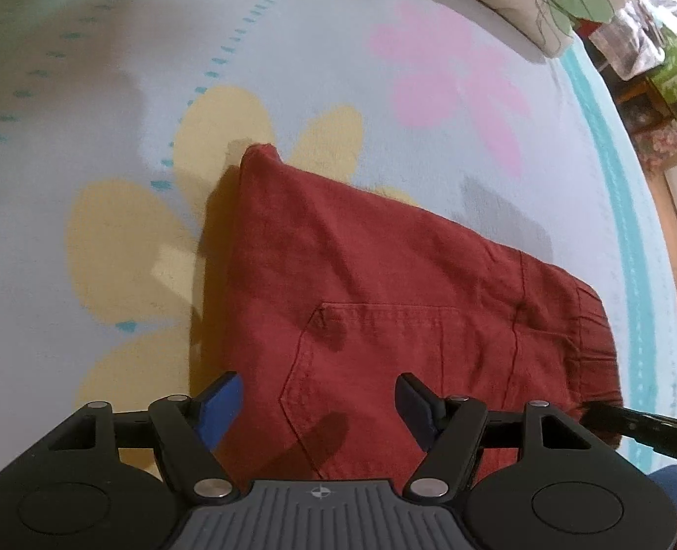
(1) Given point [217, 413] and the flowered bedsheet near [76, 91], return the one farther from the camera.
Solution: The flowered bedsheet near [76, 91] is further away.
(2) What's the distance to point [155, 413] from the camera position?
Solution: 8.7 cm from the camera.
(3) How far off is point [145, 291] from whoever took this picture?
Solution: Somewhere near 16.3 cm.
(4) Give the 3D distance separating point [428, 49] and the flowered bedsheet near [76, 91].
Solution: About 33.6 cm apart.
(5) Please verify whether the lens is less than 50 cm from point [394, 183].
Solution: yes
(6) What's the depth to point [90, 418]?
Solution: 7.8 cm, roughly.
